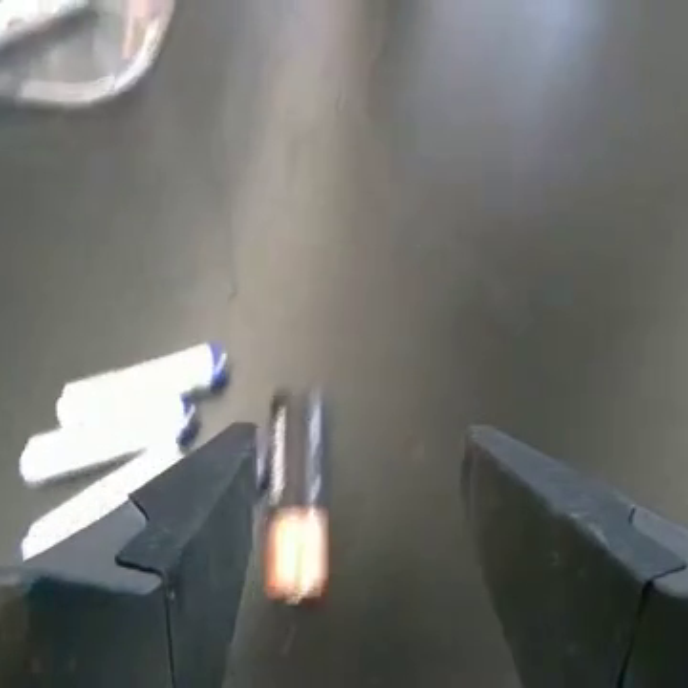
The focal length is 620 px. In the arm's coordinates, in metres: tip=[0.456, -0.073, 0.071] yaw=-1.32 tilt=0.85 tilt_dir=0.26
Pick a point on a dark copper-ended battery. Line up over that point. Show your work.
Dark copper-ended battery: pixel (297, 501)
Spot straight below the gripper: (346, 523)
Error right in the picture ≈ -0.012 m
Error up in the picture ≈ 0.004 m
Picture right, in the arm's axes = (cos(yaw), sin(yaw)) = (cos(-1.32), sin(-1.32)) = (0.248, -0.969)
Picture up, in the arm's axes = (-sin(yaw), cos(yaw)) = (0.969, 0.248)
Move = error right × picture right + error up × picture up = -0.012 × (0.248, -0.969) + 0.004 × (0.969, 0.248) = (0.001, 0.013) m
Target = tip + move = (0.456, -0.073) + (0.001, 0.013) = (0.457, -0.060) m
Length of the move = √(0.001² + 0.013²) = 0.013 m
Lined up before moving (within 0.02 m)? 0.013 < 0.02, so yes
